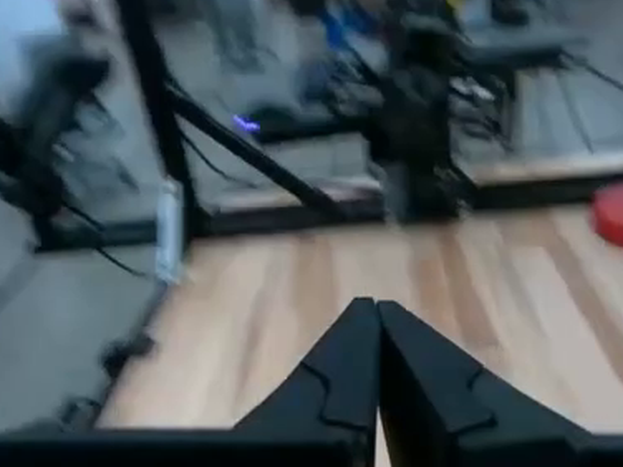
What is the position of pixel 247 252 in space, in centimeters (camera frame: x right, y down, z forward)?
(-9.3, 2.8, 79.5)

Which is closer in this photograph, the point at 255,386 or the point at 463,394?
the point at 463,394

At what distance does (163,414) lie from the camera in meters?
0.53

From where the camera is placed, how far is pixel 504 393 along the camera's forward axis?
0.220 feet

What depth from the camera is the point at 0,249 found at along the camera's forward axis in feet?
9.71

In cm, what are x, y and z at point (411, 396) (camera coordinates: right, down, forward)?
(1.4, 2.3, 7.7)

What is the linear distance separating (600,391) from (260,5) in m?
4.70

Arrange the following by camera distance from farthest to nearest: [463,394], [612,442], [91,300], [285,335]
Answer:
[91,300], [285,335], [463,394], [612,442]

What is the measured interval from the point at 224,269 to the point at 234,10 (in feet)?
14.13

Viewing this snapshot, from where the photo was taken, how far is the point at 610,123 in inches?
128.19

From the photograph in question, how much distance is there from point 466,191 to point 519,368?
36.0 cm

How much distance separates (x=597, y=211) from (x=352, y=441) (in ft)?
2.52

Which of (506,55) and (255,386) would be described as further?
(506,55)

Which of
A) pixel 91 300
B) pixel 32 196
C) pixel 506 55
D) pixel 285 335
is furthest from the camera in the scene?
pixel 91 300

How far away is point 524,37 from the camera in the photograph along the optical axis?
120.2cm

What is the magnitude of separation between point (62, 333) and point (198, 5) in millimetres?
3299

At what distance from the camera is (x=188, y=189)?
81.1cm

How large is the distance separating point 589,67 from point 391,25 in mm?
4350

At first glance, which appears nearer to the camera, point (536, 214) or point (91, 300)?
point (536, 214)

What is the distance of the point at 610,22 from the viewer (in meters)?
5.13

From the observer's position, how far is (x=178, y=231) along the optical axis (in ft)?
2.58

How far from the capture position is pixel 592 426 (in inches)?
17.47

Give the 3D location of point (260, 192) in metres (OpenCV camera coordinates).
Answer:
(-0.088, -0.071, 0.953)
